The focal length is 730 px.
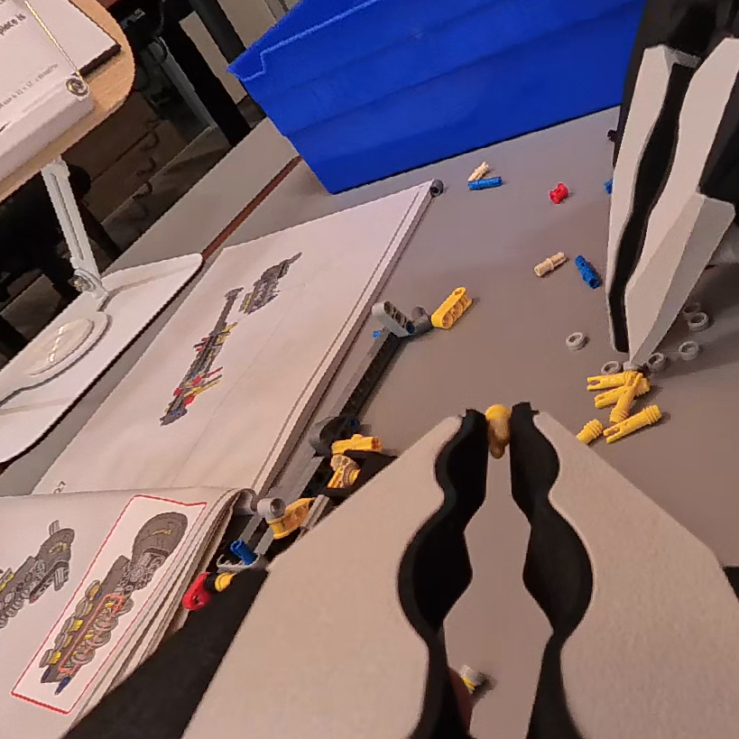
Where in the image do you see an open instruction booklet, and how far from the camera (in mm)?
(238, 352), 458 mm

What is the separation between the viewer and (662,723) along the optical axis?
0.213 ft

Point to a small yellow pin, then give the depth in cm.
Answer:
(496, 424), 13.9 cm

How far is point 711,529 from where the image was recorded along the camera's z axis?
194mm

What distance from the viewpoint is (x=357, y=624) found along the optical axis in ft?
0.278

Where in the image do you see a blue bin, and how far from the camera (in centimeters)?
[463, 34], 46.3 centimeters

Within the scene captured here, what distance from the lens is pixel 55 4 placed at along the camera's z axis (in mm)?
583

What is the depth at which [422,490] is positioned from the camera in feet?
0.362
